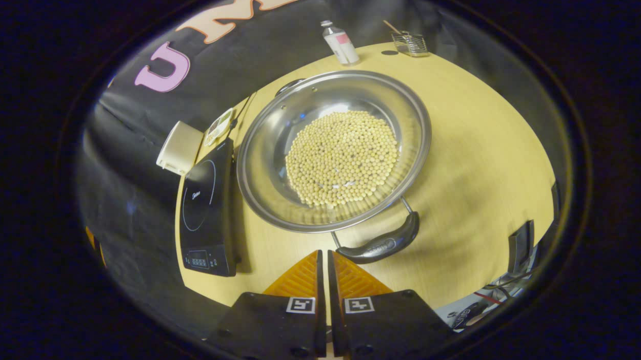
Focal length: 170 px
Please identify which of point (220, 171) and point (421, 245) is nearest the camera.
point (421, 245)
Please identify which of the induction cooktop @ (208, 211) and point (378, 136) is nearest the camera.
point (378, 136)
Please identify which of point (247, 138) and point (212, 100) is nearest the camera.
point (247, 138)
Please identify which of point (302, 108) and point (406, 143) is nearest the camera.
point (406, 143)
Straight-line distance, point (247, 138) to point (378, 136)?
approx. 23.1 cm
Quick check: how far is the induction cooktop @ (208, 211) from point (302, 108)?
approx. 32.0 cm
